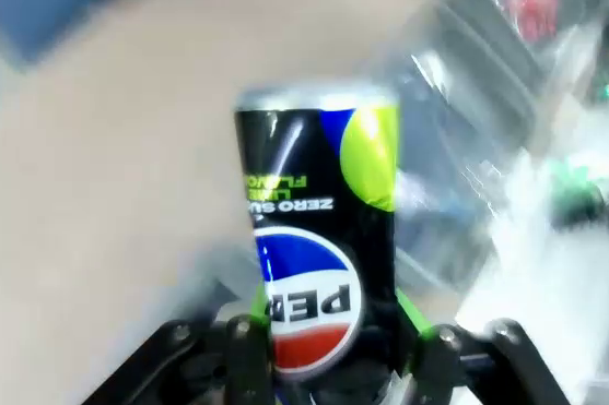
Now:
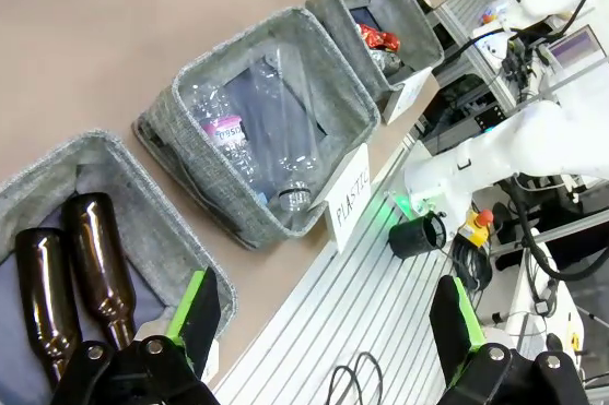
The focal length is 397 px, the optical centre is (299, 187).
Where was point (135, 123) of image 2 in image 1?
hidden
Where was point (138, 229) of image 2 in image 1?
hidden
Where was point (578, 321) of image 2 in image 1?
out of view
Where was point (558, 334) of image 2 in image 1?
out of view
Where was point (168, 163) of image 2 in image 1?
hidden
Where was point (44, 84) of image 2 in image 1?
[142, 156]
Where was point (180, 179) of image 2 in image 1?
hidden
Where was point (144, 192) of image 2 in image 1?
hidden
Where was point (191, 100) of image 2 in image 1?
hidden
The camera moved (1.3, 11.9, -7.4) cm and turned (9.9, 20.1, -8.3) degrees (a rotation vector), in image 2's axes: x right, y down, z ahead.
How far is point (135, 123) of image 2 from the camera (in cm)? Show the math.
Same point in image 1: hidden, so can't triangulate
Depth by eye: about 45.5 cm
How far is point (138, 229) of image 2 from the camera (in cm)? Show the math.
Same point in image 1: hidden, so can't triangulate
Depth by eye: about 38.2 cm
